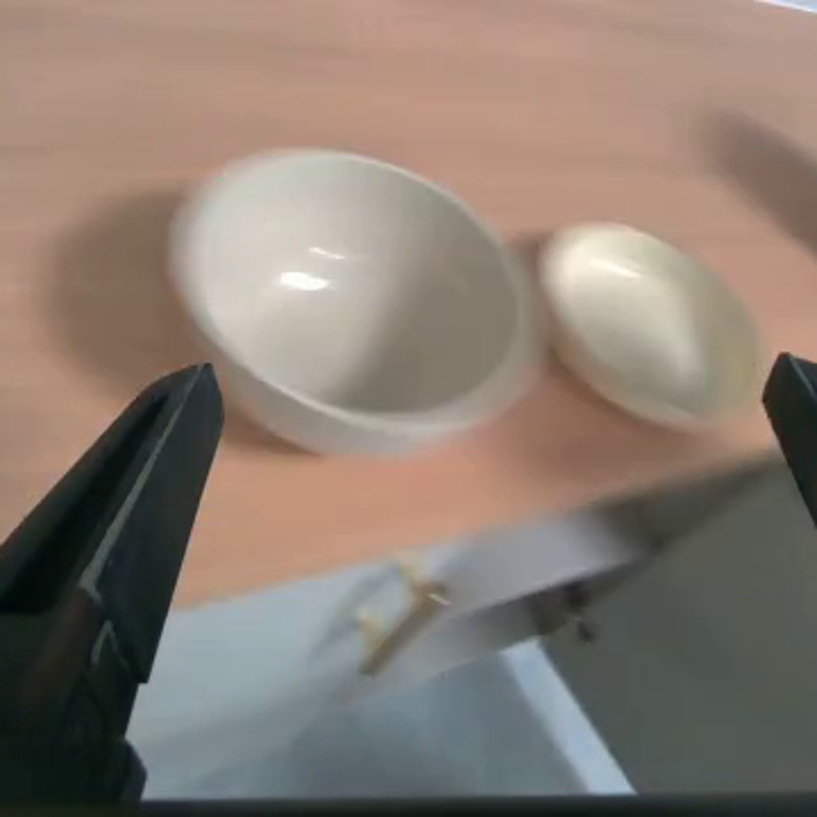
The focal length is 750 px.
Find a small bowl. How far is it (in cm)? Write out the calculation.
Location: (659, 341)
Edges: (545, 257), (752, 400)
Size in pixels = sqrt((752 - 545)**2 + (400 - 257)**2) = 252 px
True size ~ 15.0 cm
Distance = focal length * true size / size in pixels = 750 * 15.0 / 252 = 44.6 cm
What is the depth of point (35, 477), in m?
0.294
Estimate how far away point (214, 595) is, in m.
0.284
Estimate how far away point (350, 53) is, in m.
0.505
